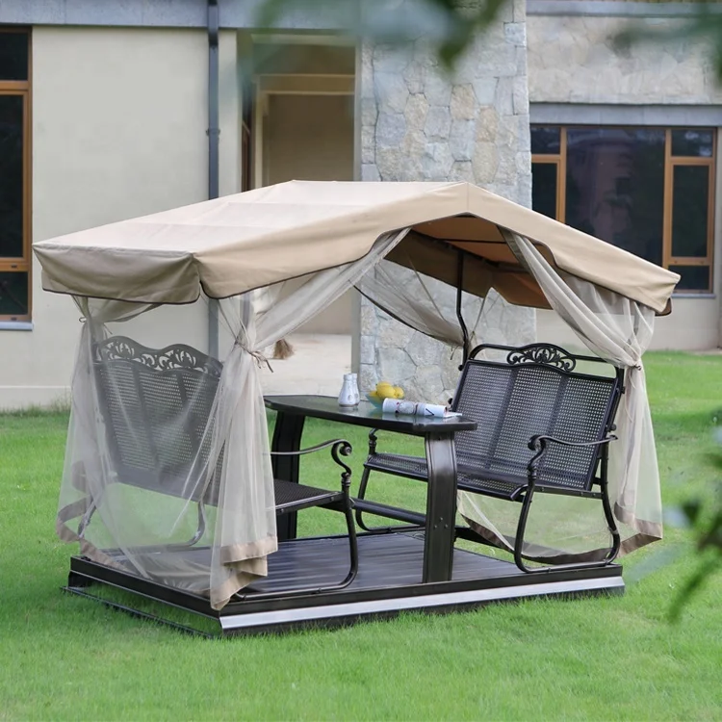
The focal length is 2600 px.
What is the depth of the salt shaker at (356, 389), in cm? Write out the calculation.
Endpoints: (353, 373), (358, 404)
Real size ~ 16.2 cm
Apparent size = sqrt((358 - 353)**2 + (404 - 373)**2) = 31 px
Distance = focal length * real size / apparent size = 2600 * 16.2 / 31 = 1358.7 cm
